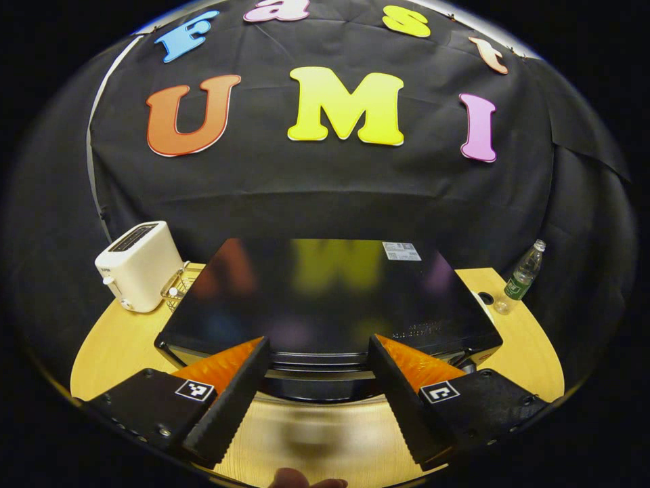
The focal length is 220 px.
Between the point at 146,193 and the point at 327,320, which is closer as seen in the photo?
the point at 327,320

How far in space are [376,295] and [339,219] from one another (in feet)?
1.412

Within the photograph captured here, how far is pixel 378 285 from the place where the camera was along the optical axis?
0.210m

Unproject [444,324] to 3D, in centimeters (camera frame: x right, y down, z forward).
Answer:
(10.5, 8.0, 15.7)

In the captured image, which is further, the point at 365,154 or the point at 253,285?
the point at 365,154

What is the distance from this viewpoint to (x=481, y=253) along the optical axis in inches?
26.50

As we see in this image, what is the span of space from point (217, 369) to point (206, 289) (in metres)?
0.130

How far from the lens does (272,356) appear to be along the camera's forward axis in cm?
13.4

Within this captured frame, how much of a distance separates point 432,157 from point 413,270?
19.42 inches

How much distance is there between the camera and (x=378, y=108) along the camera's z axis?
18.89 inches

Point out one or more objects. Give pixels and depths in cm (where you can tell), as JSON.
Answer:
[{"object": "electric oven", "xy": [328, 305], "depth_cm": 18.4}, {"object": "white toaster", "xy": [139, 266]}, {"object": "small wire rack", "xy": [179, 285]}, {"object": "plastic bottle", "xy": [524, 274]}]

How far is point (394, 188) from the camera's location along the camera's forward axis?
1.891ft

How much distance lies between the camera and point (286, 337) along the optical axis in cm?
15.1

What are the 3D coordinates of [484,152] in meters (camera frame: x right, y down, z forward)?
(0.523, -0.350, 0.507)

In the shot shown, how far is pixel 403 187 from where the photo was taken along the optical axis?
0.575 m

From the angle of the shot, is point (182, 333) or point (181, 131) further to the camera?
point (181, 131)

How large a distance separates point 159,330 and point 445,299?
0.492 metres

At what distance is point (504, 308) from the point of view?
34.8 cm
